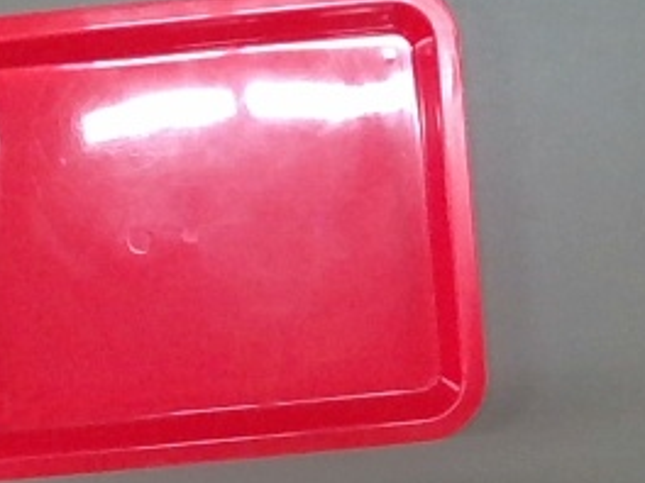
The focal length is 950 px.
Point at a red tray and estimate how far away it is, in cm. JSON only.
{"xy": [186, 237], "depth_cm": 56.6}
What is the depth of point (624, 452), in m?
0.585
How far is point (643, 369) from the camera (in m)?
0.580
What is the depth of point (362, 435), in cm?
54.9
